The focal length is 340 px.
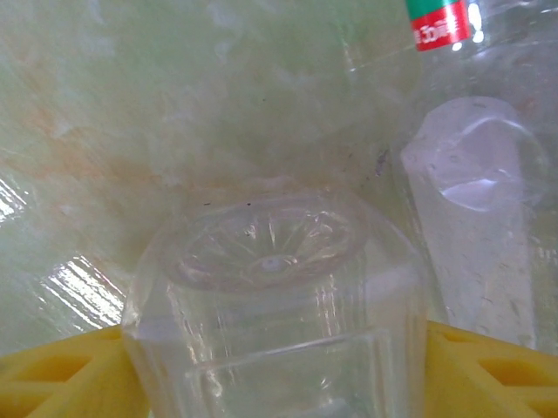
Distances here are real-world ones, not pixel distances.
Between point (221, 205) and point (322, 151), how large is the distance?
0.037 m

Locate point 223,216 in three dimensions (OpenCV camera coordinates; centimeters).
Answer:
(-1.8, 0.2, 10.9)

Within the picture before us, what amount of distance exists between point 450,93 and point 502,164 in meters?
0.033

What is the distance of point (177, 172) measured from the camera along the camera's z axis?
0.104 m

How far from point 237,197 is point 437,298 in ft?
0.295

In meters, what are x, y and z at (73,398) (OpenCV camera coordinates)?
(-0.035, 0.032, 0.057)

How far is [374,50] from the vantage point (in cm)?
10.4

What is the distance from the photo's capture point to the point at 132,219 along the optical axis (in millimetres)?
105

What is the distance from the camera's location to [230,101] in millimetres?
101

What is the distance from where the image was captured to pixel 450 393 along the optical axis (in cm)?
7.1

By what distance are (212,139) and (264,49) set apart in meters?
0.030

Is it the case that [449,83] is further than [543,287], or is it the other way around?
[543,287]

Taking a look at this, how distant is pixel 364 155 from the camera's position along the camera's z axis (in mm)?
113

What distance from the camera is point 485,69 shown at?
113mm

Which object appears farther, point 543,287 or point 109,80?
point 543,287

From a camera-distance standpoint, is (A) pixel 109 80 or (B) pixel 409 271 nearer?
(A) pixel 109 80

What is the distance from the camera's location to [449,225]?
124mm

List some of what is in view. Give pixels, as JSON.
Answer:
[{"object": "clear bottle", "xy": [279, 313]}]
